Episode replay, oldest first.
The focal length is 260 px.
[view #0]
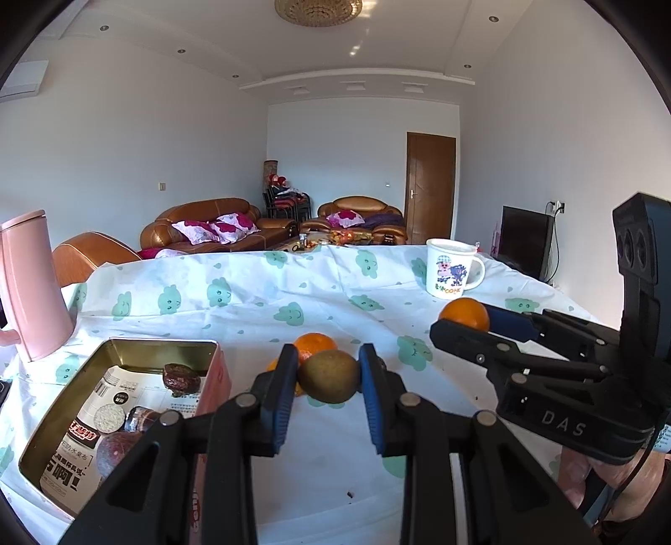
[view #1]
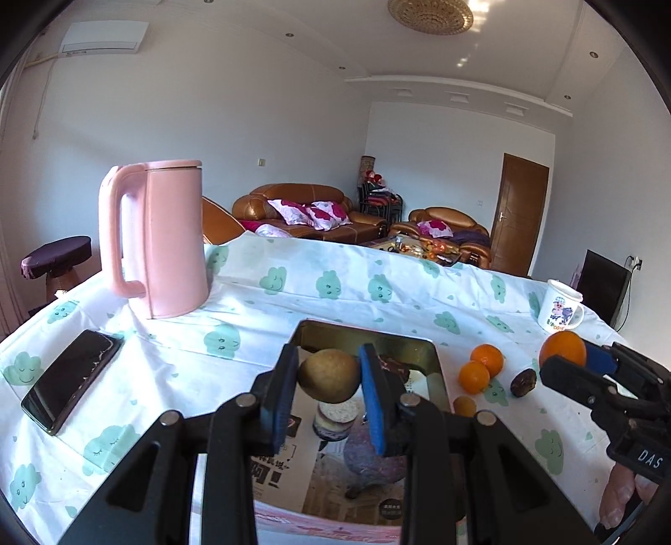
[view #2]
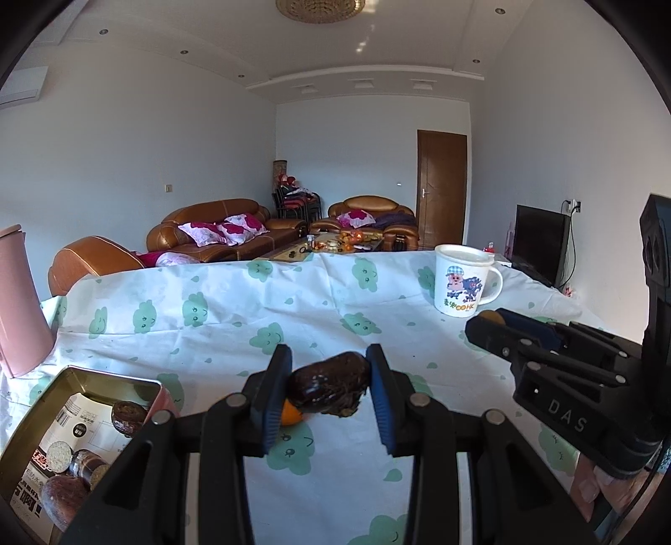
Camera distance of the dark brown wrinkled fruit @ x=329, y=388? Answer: 0.09 m
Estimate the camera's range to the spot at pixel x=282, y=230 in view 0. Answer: 3.40 m
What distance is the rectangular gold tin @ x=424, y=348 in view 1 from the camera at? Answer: 0.26 m
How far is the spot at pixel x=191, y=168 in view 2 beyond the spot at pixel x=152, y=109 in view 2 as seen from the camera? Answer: 0.83 m
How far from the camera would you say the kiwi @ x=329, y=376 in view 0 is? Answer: 0.10 m
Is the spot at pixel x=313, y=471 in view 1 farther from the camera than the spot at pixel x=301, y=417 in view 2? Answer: no
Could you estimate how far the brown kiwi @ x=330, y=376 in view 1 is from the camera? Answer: 0.10 m
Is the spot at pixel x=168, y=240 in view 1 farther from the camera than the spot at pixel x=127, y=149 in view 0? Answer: no
